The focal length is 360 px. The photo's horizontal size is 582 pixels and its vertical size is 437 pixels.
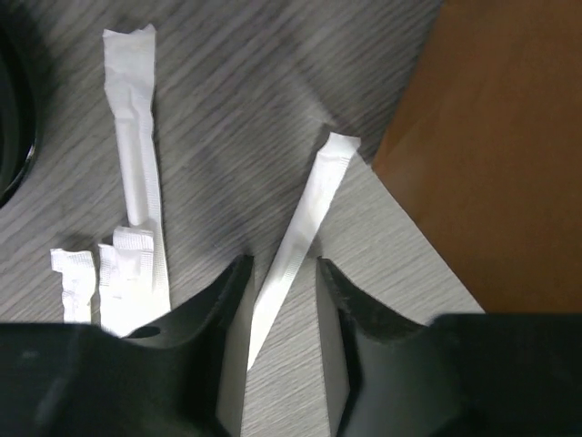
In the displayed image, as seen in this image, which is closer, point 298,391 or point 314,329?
point 314,329

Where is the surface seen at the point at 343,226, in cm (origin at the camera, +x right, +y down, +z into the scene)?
(2.1, 0.2, 14.8)

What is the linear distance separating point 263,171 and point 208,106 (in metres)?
0.029

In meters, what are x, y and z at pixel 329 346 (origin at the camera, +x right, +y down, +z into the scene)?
(0.010, 0.035, 0.099)

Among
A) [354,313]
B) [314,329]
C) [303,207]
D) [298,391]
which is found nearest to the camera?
[354,313]

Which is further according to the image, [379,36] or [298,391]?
[298,391]

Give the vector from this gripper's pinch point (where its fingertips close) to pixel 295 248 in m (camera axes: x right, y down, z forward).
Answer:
(0.005, -0.006, 0.000)

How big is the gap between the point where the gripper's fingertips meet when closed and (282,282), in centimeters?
1.2

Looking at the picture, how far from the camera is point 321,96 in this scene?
119 millimetres

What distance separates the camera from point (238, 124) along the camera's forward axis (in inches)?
4.76

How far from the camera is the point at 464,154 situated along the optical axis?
0.266 ft

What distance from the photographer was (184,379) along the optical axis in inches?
2.01

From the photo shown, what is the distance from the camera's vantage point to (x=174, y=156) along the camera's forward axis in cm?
12.4

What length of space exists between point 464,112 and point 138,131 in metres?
0.097

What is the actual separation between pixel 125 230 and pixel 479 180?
11.6 cm

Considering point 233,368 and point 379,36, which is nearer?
point 233,368

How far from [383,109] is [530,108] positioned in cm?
6.1

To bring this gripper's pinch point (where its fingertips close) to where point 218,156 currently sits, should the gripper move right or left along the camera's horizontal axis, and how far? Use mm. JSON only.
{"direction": "left", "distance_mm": 22}

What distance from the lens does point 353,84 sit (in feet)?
0.388

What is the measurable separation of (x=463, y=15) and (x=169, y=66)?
0.280ft

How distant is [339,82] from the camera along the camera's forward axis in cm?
11.7

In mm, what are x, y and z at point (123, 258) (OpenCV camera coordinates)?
(-65, 14, 136)

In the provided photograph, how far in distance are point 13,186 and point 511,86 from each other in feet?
0.416

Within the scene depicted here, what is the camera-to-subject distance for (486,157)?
0.074 metres

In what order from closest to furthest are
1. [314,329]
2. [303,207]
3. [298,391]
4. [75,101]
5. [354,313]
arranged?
[354,313] < [75,101] < [303,207] < [314,329] < [298,391]

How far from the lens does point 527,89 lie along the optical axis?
0.068 metres

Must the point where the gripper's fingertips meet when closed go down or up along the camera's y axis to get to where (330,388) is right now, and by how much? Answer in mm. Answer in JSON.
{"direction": "down", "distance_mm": 25}
